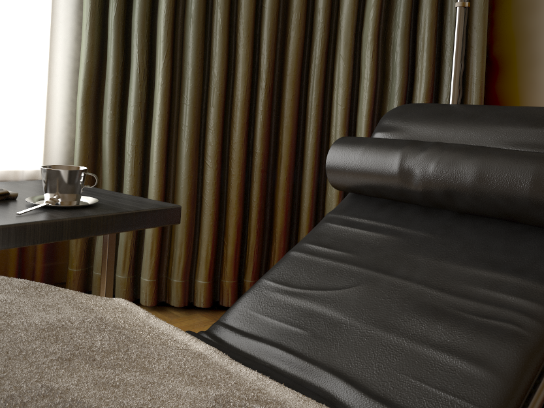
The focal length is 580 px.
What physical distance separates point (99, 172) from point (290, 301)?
1.33 meters

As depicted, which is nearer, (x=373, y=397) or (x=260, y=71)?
(x=373, y=397)

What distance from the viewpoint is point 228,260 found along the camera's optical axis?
7.18ft

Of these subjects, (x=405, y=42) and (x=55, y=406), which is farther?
(x=405, y=42)

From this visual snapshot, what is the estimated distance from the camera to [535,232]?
1079 millimetres

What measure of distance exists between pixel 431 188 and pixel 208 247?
3.81ft

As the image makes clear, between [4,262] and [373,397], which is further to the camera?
[4,262]

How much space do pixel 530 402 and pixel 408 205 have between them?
0.51 metres

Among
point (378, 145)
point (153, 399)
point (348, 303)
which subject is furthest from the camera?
point (378, 145)

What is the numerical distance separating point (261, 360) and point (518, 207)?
0.52 meters

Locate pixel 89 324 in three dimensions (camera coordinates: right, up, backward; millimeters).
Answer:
(-216, -142, -699)

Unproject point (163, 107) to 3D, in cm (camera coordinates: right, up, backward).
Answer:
(-39, 35, -206)

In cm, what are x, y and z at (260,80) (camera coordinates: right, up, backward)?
(-4, 46, -211)

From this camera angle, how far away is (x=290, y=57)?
211 cm

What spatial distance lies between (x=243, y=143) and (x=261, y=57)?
33 centimetres

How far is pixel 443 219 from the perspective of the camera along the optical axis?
1198mm

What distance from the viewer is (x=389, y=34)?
210cm

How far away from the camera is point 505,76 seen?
2.22m

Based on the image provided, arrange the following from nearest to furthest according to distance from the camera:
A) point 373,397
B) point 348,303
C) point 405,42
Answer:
1. point 373,397
2. point 348,303
3. point 405,42

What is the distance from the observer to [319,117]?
216 cm

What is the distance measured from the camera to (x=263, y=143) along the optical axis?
2142mm

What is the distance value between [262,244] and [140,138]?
2.06 feet

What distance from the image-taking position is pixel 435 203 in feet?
3.82
